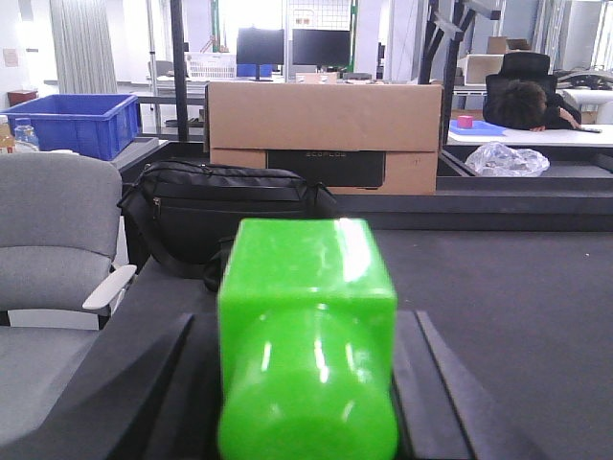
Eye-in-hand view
Input: Tell me the distance from the viewpoint to the surface at (89, 432). In m, please. Number only.
Output: 0.072
Input: How far does the surface at (399, 413) lie from the point of view of this shot, in m? Number only.
Output: 0.106
Input: For the long brown cardboard box at (326, 134) and the dark-haired person at (527, 104), whose distance to the camera is larger?
Output: dark-haired person
Input: distance the long brown cardboard box at (326, 134) and the dark-haired person at (527, 104)
In m, please. Number only.
Output: 1.712
Input: Please tell me whether the surface at (480, 261) or the surface at (22, 218) is farther from the camera.
Output: surface at (22, 218)
Input: Depth of the surface at (514, 146) from the viewer, in m? Number only.
Output: 1.976
Input: The surface at (602, 265) is how far from the surface at (399, 413), in m? Number only.
Output: 0.882
